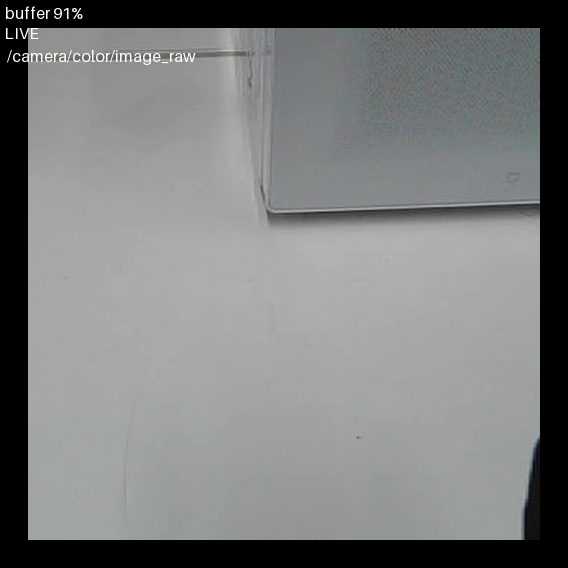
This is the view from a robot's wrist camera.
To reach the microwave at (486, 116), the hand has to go right.
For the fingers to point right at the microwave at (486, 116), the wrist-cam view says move up.
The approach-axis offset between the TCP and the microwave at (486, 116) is 40 cm.
